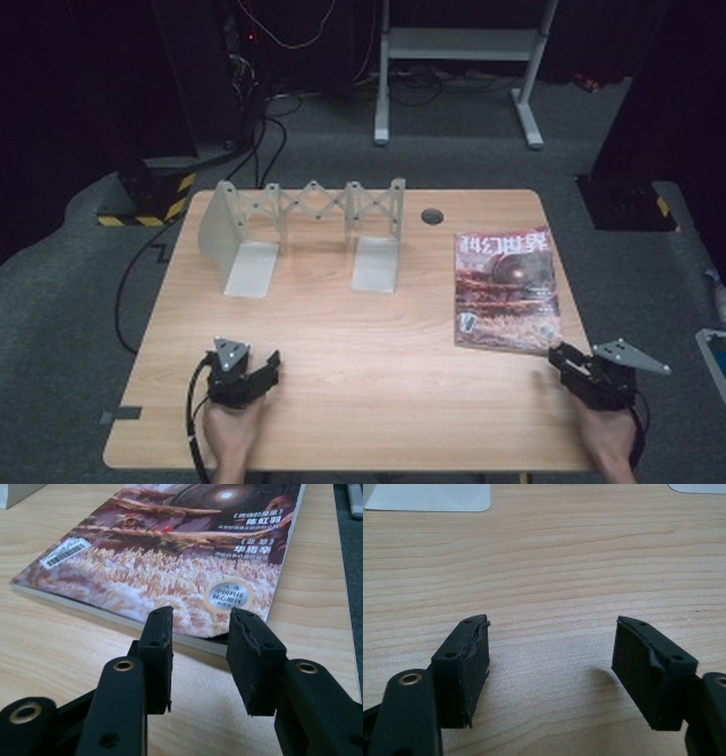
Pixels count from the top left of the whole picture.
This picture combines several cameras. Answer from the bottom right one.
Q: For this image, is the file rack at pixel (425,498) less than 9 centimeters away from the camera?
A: no
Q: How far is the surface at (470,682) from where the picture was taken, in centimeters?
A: Maybe 7 centimeters.
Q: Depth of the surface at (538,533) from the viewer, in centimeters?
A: Roughly 17 centimeters from the viewpoint.
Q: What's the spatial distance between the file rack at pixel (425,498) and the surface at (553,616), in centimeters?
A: Close to 13 centimeters.
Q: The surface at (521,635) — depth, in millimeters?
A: Around 117 millimeters.
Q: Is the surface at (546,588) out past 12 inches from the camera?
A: no
